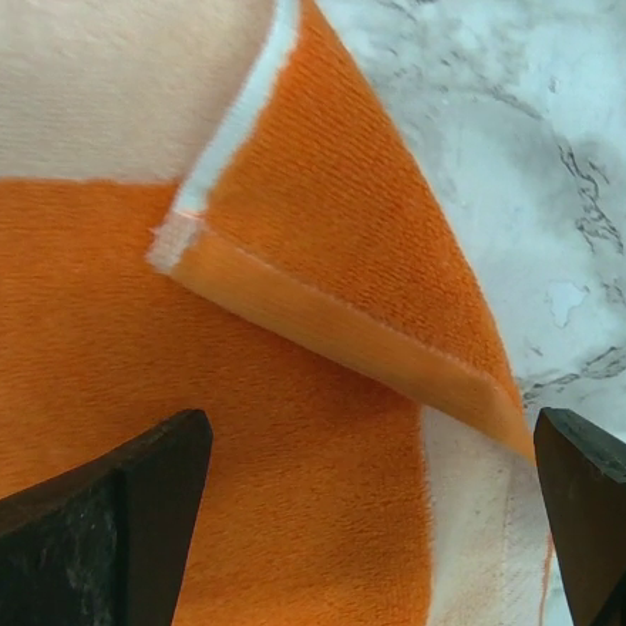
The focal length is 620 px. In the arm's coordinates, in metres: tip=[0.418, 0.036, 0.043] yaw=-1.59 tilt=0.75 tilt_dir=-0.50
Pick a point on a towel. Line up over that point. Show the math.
Towel: pixel (123, 231)
Going straight down, the gripper lands at: (339, 392)
Gap right in the image ≈ -0.052 m
Gap up in the image ≈ 0.045 m
Image right, in the arm's axes = (cos(yaw), sin(yaw)) = (cos(-1.59), sin(-1.59)) = (-0.019, -1.000)
Image up, in the arm's axes = (-sin(yaw), cos(yaw)) = (1.000, -0.019)
Move = gap right * image right + gap up * image up = -0.052 * (-0.019, -1.000) + 0.045 * (1.000, -0.019) = (0.046, 0.051) m
Target = tip + move = (0.418, 0.036) + (0.046, 0.051) = (0.464, 0.087) m
Distance to move = sqrt(0.046^2 + 0.051^2) = 0.069 m
Lined up before the move (within 0.02 m)? 0.069 >= 0.02, so no
